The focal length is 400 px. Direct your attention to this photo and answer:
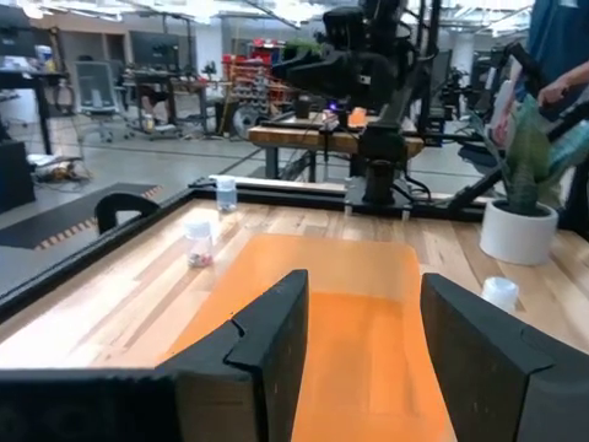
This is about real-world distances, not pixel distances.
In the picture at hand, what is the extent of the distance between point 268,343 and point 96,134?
5749 millimetres

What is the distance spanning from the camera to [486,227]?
0.583 m

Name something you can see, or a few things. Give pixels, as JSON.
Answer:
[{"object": "person", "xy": [577, 62]}]

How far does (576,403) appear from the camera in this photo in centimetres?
4.3

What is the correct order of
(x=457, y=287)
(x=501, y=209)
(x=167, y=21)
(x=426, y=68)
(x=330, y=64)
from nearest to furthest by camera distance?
1. (x=457, y=287)
2. (x=330, y=64)
3. (x=501, y=209)
4. (x=426, y=68)
5. (x=167, y=21)

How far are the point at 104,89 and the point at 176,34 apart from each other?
1.004 meters

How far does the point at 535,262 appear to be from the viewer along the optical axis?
1.785ft

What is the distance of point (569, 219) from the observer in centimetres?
66.8

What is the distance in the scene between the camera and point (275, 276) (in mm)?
484

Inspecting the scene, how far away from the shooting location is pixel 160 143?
508.6cm

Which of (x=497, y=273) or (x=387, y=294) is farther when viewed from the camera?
(x=497, y=273)

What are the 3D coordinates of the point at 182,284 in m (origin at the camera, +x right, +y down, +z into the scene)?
(-0.134, 0.076, 0.495)

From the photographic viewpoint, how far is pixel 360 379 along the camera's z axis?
1.113 feet

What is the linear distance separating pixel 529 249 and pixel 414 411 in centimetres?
35.6

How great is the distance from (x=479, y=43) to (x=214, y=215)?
12.377 feet

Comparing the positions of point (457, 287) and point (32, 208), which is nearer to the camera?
point (457, 287)

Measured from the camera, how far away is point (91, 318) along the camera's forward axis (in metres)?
0.426

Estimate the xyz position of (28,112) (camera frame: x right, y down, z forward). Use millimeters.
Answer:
(-2644, -1087, 4241)
